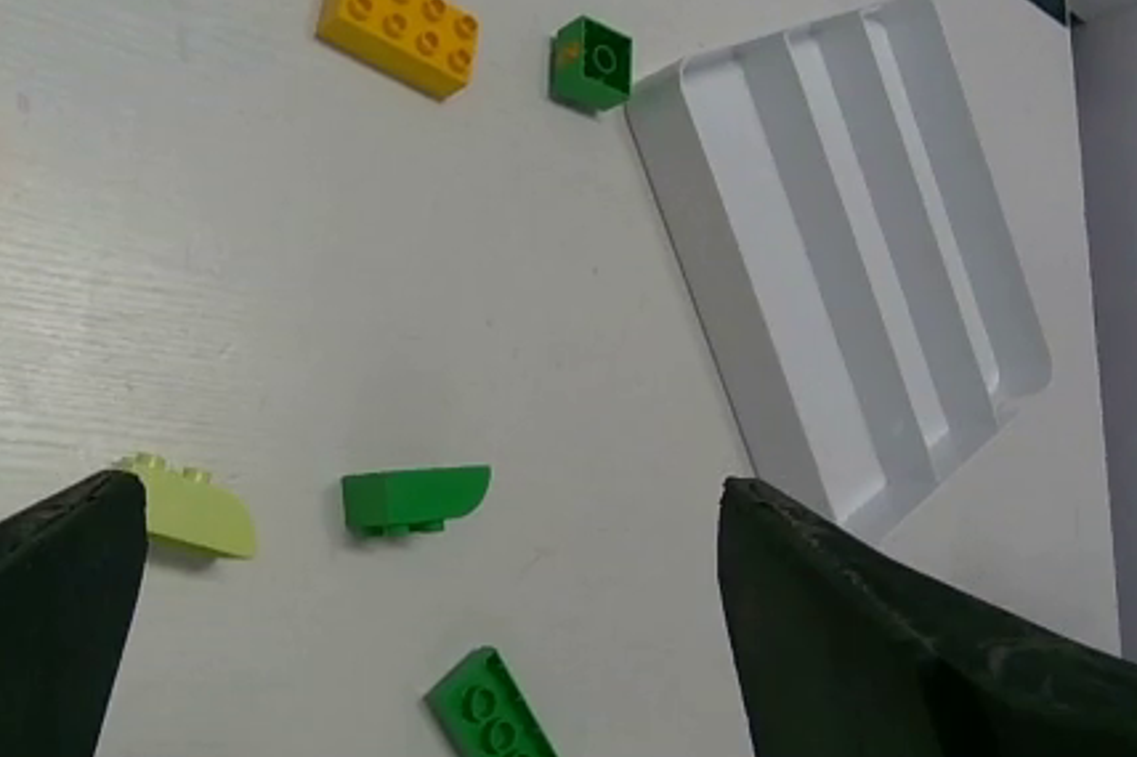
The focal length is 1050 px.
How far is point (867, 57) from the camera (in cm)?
61.2
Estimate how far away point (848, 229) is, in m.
0.593
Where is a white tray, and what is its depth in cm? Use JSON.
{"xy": [822, 184], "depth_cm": 59.3}
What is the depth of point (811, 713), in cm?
10.8
